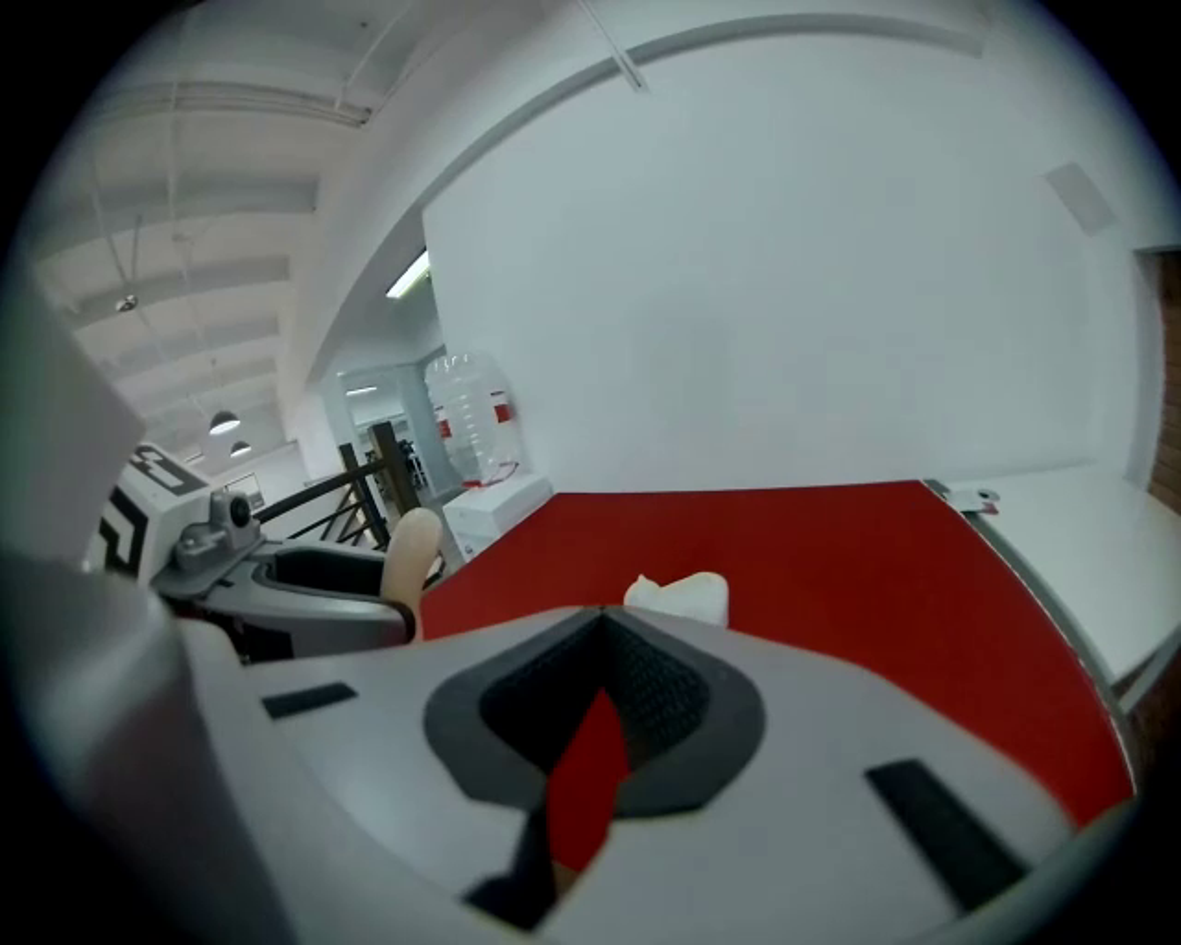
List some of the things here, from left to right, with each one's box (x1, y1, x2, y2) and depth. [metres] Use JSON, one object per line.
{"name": "white plastic object", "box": [424, 353, 520, 485], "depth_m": 0.805}
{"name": "white box", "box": [443, 472, 554, 561], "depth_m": 0.827}
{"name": "white plastic object", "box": [624, 572, 729, 628], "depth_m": 0.351}

